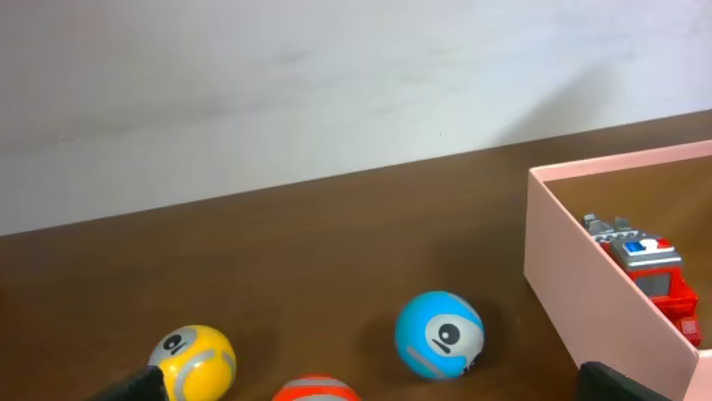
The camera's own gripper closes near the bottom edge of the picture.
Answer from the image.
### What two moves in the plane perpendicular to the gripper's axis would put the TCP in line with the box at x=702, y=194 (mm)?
Right: 258 mm, down: 44 mm.

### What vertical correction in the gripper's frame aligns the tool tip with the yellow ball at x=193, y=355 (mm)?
Down: 119 mm.

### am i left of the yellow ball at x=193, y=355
No.

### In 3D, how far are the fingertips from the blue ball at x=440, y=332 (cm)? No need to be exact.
17 cm.

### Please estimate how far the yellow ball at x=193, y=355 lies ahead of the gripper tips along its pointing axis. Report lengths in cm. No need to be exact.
14 cm.

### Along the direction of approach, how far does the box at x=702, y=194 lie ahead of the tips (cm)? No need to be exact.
24 cm.

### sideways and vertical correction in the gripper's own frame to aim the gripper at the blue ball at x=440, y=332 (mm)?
Right: 40 mm, down: 97 mm.

